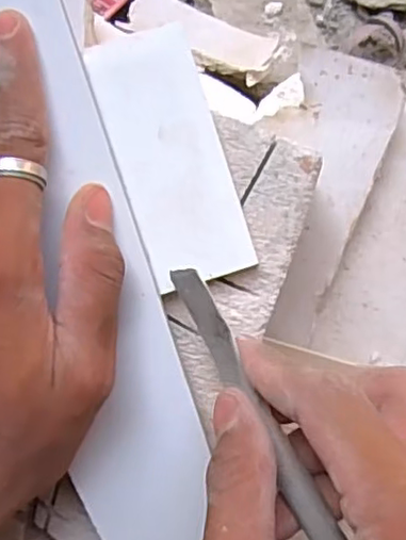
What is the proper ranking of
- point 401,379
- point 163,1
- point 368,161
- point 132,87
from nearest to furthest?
point 401,379, point 132,87, point 368,161, point 163,1

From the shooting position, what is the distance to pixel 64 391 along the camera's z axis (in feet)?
0.705

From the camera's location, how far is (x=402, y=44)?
439 millimetres

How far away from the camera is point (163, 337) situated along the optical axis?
252 mm

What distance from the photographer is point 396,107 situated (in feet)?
1.047

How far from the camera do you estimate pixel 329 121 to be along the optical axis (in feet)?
1.083

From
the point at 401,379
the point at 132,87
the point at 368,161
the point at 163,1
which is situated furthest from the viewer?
the point at 163,1

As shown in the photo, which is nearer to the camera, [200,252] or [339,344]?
[200,252]

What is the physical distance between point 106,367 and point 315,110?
180mm

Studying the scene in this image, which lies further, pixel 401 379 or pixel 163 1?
pixel 163 1

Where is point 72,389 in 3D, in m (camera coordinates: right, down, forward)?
(-0.041, 0.038, 0.215)

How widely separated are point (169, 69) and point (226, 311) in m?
0.096

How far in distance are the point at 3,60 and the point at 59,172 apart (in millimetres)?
44

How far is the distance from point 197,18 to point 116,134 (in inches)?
7.77

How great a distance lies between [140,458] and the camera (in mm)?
256

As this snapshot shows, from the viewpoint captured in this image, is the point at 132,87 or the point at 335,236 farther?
the point at 335,236

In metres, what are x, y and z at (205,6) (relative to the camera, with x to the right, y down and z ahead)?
(0.001, -0.171, 0.422)

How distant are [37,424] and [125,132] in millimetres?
108

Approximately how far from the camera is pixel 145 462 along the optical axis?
0.256m

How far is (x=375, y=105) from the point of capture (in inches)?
12.70

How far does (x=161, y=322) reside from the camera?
9.89 inches

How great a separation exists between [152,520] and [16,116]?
154mm

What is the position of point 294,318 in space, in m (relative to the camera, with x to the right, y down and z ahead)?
(0.045, 0.024, 0.338)
